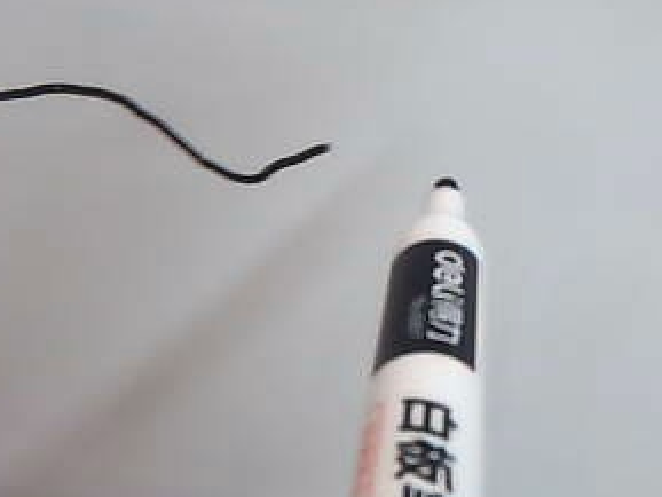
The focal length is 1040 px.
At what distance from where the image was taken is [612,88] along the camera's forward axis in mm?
246

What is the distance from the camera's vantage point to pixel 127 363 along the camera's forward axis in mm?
352

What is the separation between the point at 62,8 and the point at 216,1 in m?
0.04

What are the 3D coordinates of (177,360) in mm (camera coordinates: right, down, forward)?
(-48, 35, 344)

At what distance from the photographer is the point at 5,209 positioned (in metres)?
0.34

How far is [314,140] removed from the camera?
11.18 inches

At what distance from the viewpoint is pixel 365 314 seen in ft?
1.01

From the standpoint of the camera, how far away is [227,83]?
28.5 cm

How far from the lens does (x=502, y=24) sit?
0.812 feet

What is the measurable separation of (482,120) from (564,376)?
0.270 ft

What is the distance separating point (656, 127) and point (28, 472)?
0.862 ft

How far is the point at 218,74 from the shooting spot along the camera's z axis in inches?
11.20

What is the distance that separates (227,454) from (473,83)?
164 mm

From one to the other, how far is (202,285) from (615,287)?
4.91 inches

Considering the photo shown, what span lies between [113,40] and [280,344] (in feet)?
0.33

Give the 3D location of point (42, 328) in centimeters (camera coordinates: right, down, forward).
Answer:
(-9.1, 2.6, 35.7)

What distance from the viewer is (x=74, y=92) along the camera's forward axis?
1.001 feet

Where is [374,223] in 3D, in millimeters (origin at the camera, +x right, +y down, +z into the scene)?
(12, -7, 291)
